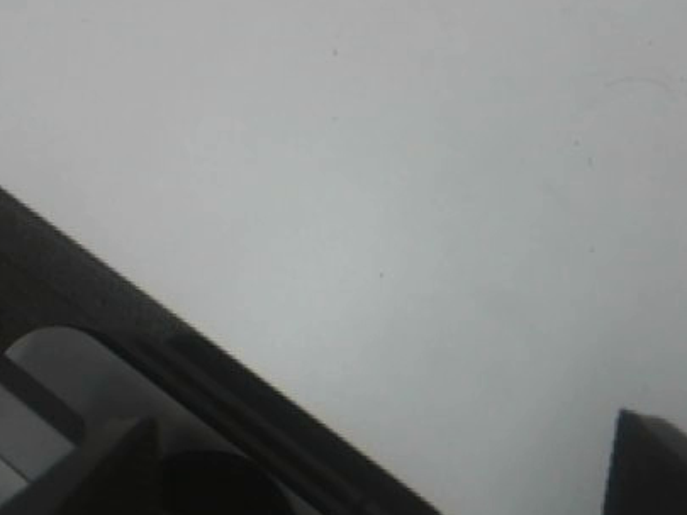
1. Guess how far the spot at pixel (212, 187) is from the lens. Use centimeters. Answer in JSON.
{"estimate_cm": 32.6}
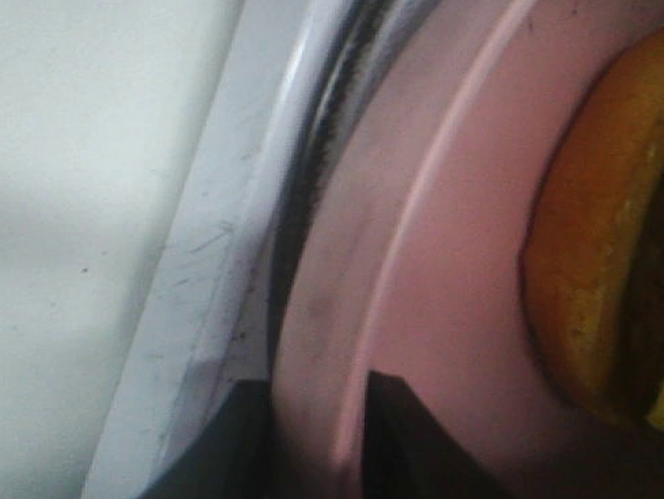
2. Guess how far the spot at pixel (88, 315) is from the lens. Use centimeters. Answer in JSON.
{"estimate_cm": 17.8}
